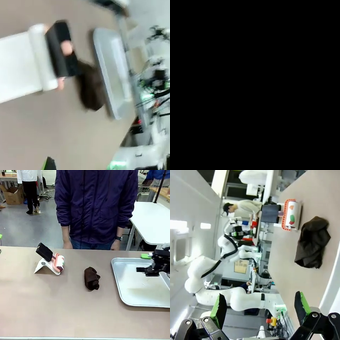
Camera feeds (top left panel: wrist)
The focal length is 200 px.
**Question:** Looking at this photo, what's the depth of pixel (x=116, y=104), in mm?
**Answer:** The range from the camera to pixel (x=116, y=104) is 831 mm.

**Question:** Find the depth of pixel (x=114, y=73). In mm, please.
**Answer:** The distance from the camera to pixel (x=114, y=73) is 888 mm.

**Question:** What's the camera depth reading for the stand @ (x=13, y=68), in mm?
**Answer:** From where the picture was taken, the stand @ (x=13, y=68) is about 319 mm away.

**Question:** The cloth @ (x=91, y=87) and pixel (x=22, y=82): which of them is farther from the lens?
**Answer:** Looking at the cloth @ (x=91, y=87) and pixel (x=22, y=82), the one further back is the cloth @ (x=91, y=87).

**Question:** Give me the depth of pixel (x=152, y=122). In mm, please.
**Answer:** The scene depth at pixel (x=152, y=122) is 2398 mm.

